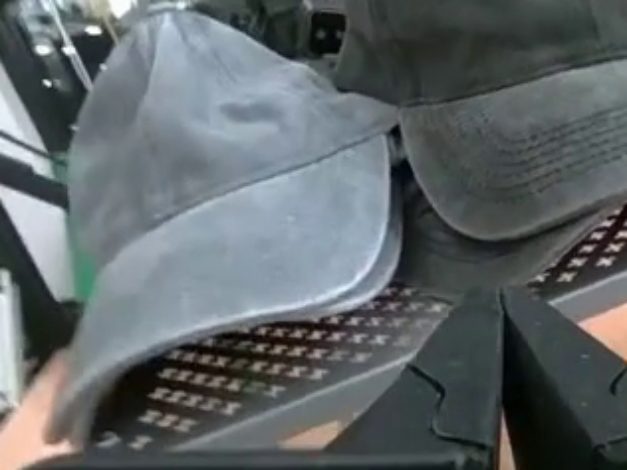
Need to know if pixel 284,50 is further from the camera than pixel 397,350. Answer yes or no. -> yes
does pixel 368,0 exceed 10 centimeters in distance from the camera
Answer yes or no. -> yes
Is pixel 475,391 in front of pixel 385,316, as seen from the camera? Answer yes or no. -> yes
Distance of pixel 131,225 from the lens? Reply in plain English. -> 27.6 centimeters, roughly.
